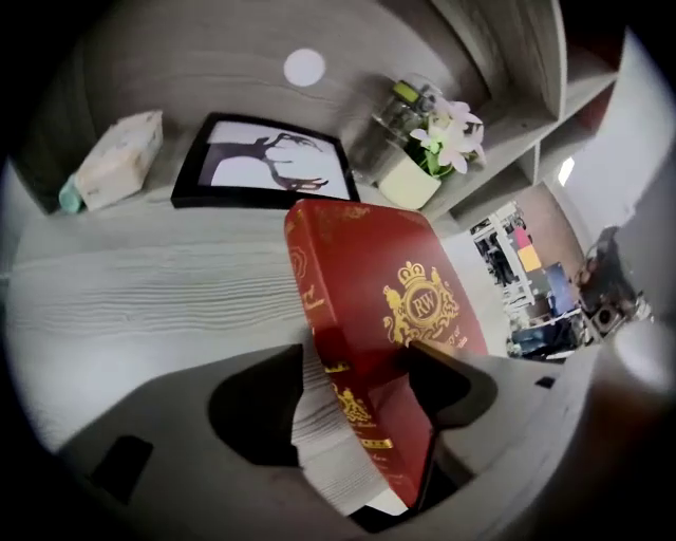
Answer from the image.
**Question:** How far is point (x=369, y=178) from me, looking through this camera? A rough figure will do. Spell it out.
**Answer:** twenty-six centimetres

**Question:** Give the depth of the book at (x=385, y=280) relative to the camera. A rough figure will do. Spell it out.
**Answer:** eleven centimetres

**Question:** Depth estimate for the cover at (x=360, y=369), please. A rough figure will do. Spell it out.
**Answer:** eight centimetres

